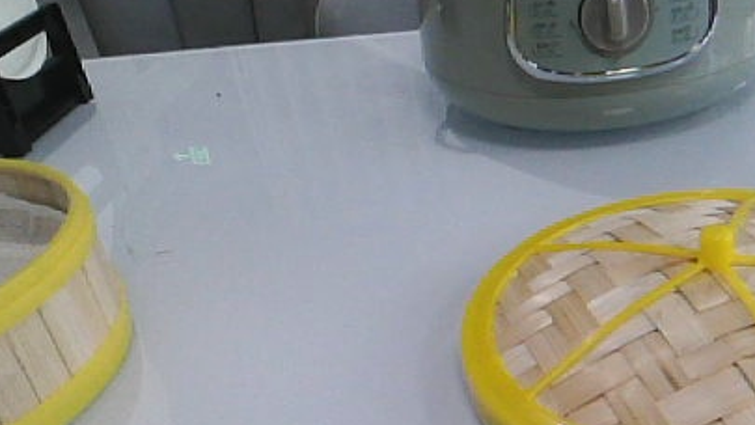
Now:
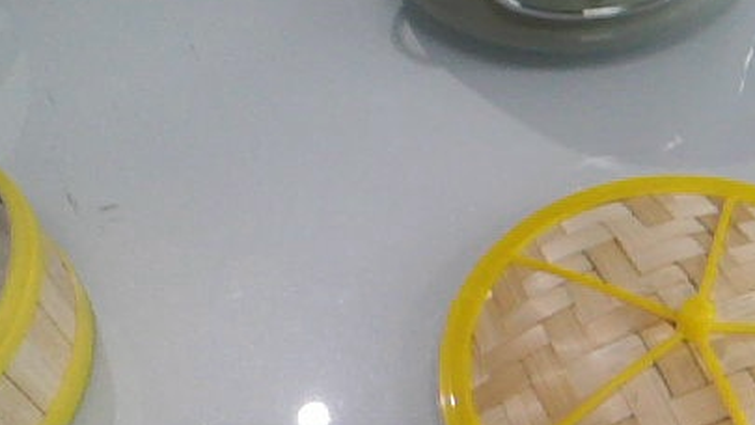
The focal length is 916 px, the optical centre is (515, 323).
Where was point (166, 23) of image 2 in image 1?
[237, 140]
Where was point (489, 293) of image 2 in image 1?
[514, 272]
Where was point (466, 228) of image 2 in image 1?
[496, 249]
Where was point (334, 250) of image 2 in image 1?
[369, 270]
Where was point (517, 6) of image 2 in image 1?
[545, 73]
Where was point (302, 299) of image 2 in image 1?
[335, 303]
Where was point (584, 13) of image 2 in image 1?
[606, 75]
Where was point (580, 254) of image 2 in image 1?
[603, 234]
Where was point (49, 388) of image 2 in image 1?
[80, 351]
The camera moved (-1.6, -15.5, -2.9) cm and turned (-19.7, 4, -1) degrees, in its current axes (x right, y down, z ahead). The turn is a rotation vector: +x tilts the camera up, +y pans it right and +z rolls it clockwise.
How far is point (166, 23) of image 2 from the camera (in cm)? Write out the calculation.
In image 1: (237, 140)
Lens distortion: small
Corrected for the turn = (237, 140) rotated by (19.7, -4, 1) degrees = (125, -245)
Disparity in y = -245 - 23 = -268 px
Pixels from centre = -245 - 323 = -568 px
Depth = (focal length · move down - pixels from centre · move ahead) / disparity = (916 · (-15.5) - (-568) · (-2.9)) / (-268) = (-14198 - 1647.2) / (-268) = -15845.2 / (-268) = 59.1 cm
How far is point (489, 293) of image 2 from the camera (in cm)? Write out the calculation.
In image 1: (514, 272)
Lens distortion: small
Corrected for the turn = (514, 272) rotated by (19.7, -4, 1) degrees = (450, -65)
Disparity in y = -65 - 293 = -358 px
Pixels from centre = -65 - 323 = -388 px
Depth = (focal length · move down - pixels from centre · move ahead) / disparity = (916 · (-15.5) - (-388) · (-2.9)) / (-358) = (-14198 - 1125.2) / (-358) = -15323.2 / (-358) = 42.8 cm
